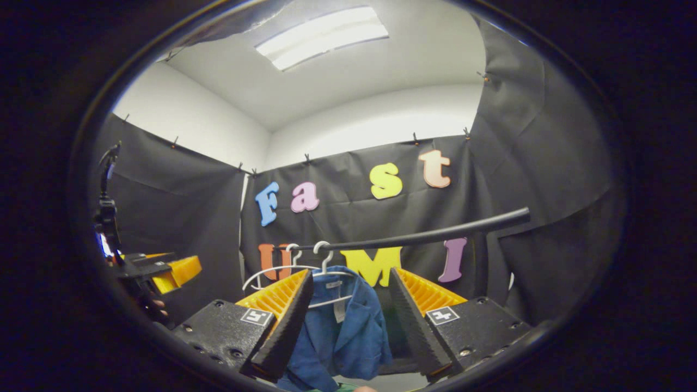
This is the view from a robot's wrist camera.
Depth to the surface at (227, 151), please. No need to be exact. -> 173cm from the camera.
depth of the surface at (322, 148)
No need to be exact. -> Depth: 185cm.
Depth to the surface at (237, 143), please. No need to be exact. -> It's about 187cm away.
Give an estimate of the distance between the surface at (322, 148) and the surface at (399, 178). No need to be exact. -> It comes to 114cm.
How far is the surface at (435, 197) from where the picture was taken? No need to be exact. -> That's 92cm.
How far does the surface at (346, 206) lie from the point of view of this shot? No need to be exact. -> Roughly 106cm from the viewpoint.
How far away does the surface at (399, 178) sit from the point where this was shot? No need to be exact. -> Around 102cm.
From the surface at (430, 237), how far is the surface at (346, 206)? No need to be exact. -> Somewhere around 87cm.
